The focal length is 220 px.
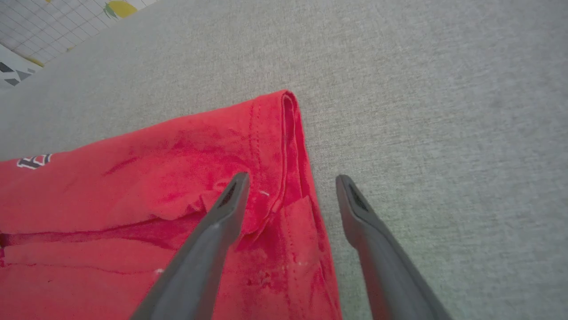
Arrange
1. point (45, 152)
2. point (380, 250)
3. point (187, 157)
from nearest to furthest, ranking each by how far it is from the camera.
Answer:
point (380, 250) → point (187, 157) → point (45, 152)

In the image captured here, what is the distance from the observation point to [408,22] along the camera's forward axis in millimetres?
134

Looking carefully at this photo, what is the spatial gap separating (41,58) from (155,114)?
1.28 meters

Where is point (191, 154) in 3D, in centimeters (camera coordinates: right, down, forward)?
(-5.7, -0.3, 13.4)

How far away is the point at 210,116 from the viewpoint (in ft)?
0.42

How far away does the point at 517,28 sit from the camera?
113mm

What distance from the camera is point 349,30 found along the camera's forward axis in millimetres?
146

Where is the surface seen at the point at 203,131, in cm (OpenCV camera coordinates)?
(-4.8, -1.6, 12.9)

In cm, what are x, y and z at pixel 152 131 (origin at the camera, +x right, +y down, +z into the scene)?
(-8.6, -1.8, 14.2)

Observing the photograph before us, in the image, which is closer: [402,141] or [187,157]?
[402,141]

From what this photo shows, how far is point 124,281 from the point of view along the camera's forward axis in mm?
120

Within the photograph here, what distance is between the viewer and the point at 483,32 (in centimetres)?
11.7

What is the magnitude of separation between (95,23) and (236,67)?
102.3 cm

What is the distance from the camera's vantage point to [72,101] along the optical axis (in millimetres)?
241

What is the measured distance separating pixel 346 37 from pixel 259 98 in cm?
7.6

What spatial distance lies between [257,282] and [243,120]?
80mm

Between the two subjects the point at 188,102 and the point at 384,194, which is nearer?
the point at 384,194

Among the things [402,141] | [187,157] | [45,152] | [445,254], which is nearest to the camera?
[445,254]

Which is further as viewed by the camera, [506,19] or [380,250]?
[506,19]

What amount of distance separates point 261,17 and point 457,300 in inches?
8.66

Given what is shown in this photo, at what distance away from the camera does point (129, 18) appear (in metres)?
0.30

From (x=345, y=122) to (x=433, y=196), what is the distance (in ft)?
0.18

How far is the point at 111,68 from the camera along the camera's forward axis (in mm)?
240
